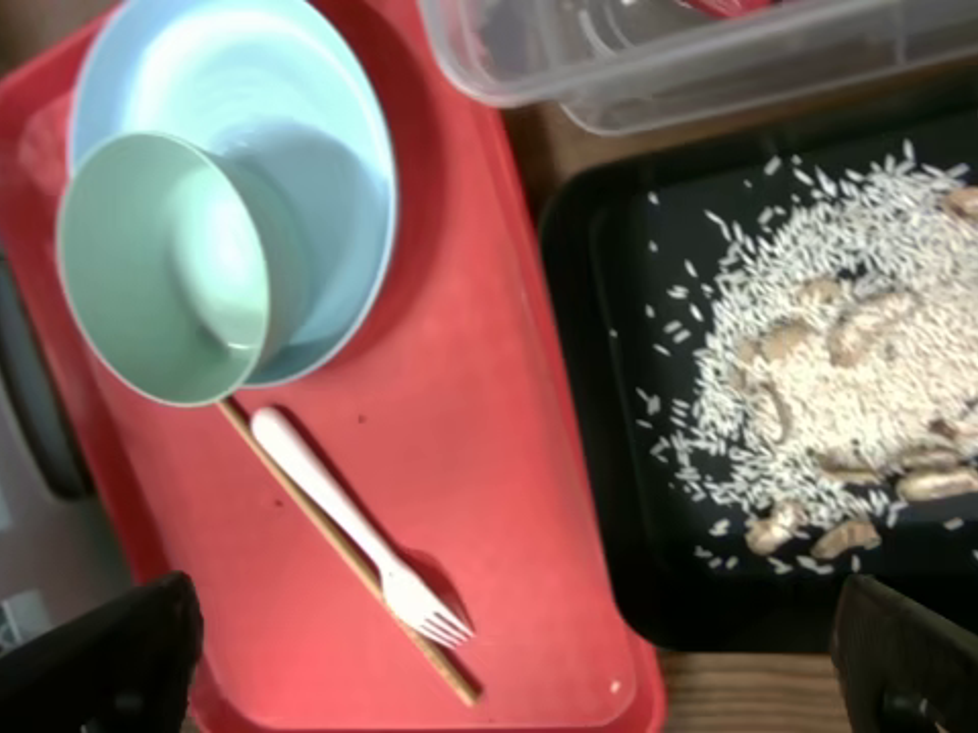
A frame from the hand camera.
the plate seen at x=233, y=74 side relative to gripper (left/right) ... Left.
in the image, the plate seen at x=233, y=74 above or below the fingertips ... Above.
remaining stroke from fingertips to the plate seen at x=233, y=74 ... 25.5 cm.
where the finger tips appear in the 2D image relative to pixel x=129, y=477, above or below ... Below.
